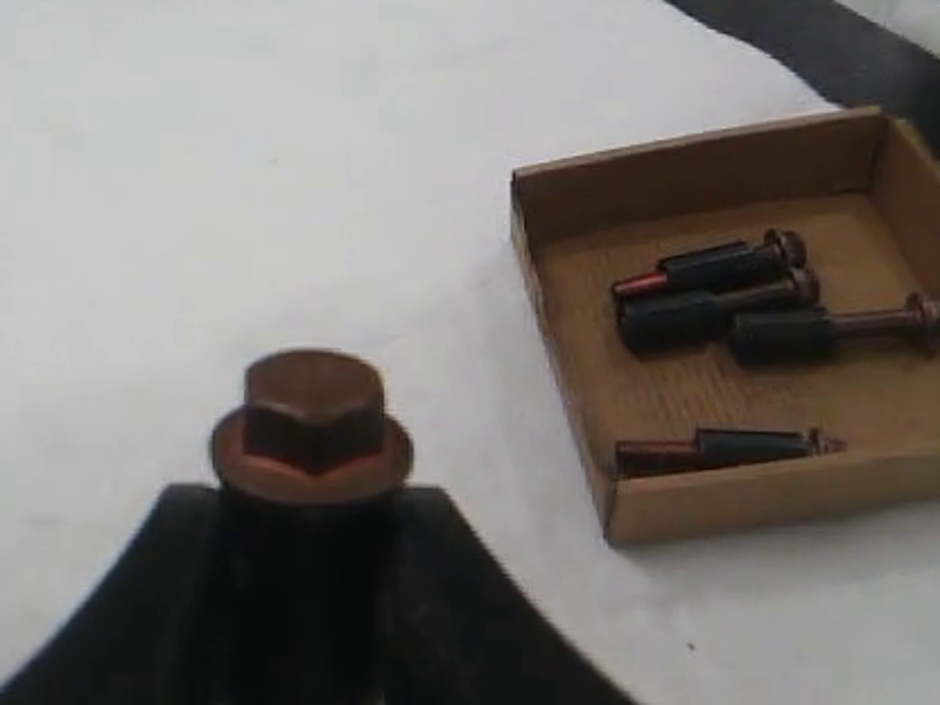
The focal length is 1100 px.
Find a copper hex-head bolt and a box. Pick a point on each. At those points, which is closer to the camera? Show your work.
Copper hex-head bolt: pixel (312, 439), depth ~ 10.6 cm
Box: pixel (683, 195), depth ~ 46.1 cm
Comparison: 10.6 < 46.1
Closer: copper hex-head bolt
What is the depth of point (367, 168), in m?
0.521
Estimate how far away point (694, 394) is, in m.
0.412
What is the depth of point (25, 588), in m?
0.400
